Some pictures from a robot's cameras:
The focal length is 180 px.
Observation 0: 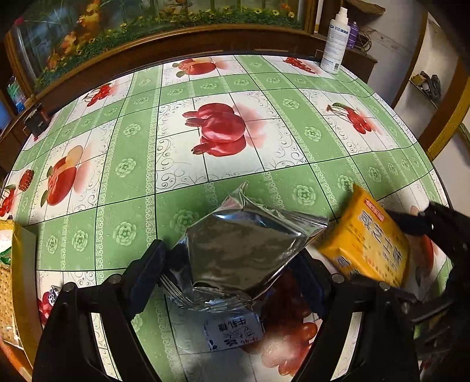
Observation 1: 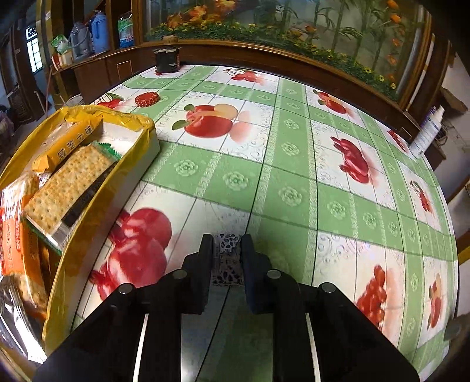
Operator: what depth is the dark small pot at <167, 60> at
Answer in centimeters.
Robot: ~31cm
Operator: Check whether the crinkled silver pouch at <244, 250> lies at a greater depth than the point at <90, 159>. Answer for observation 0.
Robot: nope
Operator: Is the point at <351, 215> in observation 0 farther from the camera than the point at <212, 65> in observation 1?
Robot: nope
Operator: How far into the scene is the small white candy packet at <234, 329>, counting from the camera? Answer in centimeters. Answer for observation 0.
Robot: ~8cm
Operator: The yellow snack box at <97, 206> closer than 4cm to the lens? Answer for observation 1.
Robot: nope
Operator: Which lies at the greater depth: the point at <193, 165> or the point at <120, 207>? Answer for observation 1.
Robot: the point at <193, 165>
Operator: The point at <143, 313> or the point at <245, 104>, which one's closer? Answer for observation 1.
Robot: the point at <143, 313>
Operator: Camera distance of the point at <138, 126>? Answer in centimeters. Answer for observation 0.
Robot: ~19cm
